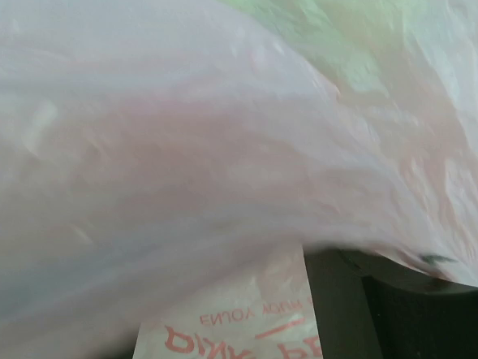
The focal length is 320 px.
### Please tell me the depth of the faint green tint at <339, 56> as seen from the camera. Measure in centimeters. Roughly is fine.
The faint green tint at <339, 56> sits about 22 cm away.

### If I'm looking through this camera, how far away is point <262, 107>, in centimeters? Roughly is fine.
That's 22 cm.

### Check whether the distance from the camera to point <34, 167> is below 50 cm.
yes

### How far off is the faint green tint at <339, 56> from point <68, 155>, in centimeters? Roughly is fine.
Somewhere around 20 cm.

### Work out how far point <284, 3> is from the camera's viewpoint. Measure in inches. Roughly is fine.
That's 9 in.

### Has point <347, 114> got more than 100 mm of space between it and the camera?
yes

